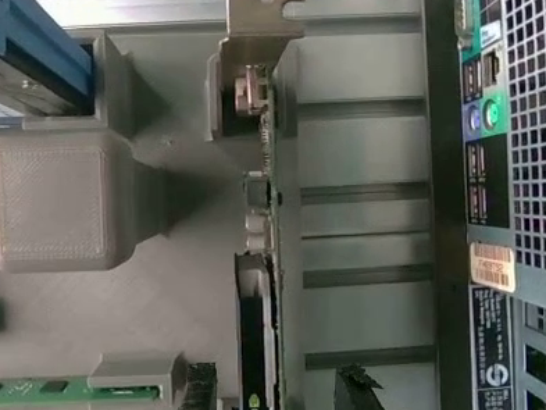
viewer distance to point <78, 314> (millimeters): 248
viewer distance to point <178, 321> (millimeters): 253
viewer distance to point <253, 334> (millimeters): 177
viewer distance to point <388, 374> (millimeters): 264
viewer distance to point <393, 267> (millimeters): 264
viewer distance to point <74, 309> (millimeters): 248
